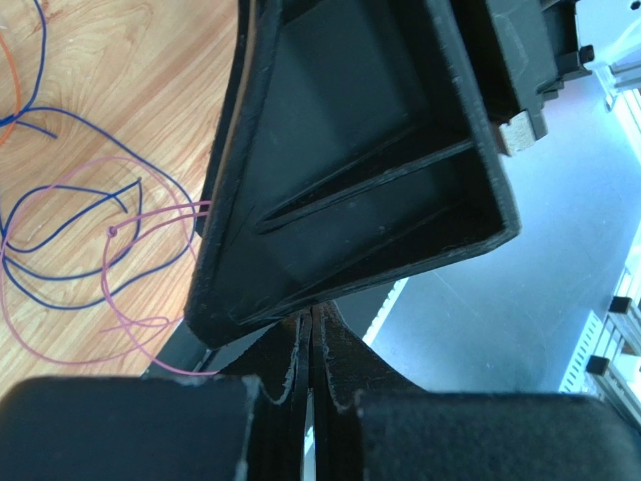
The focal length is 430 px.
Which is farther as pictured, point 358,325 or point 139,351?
point 358,325

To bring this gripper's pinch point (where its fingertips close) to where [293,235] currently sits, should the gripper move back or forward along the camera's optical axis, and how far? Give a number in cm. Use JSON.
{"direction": "back", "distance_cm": 5.0}

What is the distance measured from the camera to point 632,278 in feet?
2.355

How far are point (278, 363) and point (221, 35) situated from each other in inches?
13.09

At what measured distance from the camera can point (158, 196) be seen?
0.323 m

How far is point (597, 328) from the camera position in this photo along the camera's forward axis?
66.7 centimetres

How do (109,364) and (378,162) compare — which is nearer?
(378,162)

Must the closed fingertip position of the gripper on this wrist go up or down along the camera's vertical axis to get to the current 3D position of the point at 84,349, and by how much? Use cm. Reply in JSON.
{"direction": "down", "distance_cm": 5.5}

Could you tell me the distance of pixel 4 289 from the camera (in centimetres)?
27.2

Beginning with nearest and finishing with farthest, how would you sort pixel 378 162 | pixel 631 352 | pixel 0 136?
pixel 378 162 < pixel 0 136 < pixel 631 352

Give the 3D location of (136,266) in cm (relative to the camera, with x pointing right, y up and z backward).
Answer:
(-13.5, -1.9, -31.5)

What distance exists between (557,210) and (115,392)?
668 millimetres

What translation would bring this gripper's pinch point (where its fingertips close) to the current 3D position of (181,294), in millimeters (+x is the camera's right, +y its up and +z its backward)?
(-105, -22, -184)

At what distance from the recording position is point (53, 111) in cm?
28.6

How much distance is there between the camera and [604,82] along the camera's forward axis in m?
0.668

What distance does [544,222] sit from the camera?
587mm

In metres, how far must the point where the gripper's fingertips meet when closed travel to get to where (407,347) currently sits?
0.333

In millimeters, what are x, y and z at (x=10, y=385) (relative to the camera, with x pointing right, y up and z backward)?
(-202, -94, -274)

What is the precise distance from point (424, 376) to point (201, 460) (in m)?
0.474

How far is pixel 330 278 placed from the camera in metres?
0.107

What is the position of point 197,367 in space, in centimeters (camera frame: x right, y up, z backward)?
(-9.9, -10.2, -34.6)

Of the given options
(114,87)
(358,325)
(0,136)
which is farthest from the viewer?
(358,325)

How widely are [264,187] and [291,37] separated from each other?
1.17 inches

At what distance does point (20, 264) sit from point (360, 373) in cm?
28.4

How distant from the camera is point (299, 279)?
10.6 centimetres

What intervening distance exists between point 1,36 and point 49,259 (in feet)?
0.474
